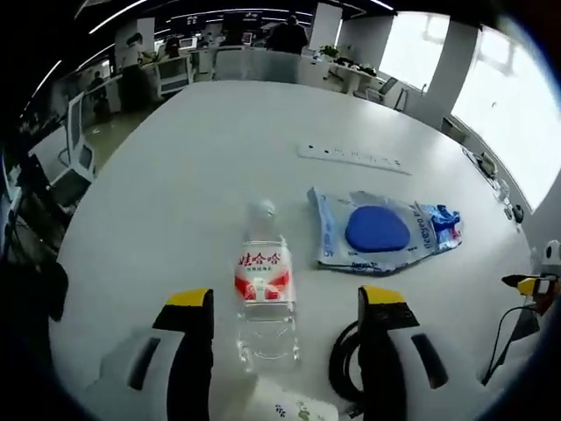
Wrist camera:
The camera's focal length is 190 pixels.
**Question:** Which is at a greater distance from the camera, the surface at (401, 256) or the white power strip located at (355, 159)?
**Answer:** white power strip located at (355, 159)

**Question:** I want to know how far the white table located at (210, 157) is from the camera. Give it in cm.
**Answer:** 30.2

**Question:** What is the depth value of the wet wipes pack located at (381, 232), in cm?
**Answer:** 23.1

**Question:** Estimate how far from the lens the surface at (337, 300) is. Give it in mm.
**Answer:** 182

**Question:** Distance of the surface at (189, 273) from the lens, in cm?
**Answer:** 17.8

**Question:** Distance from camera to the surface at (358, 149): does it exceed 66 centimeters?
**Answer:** no

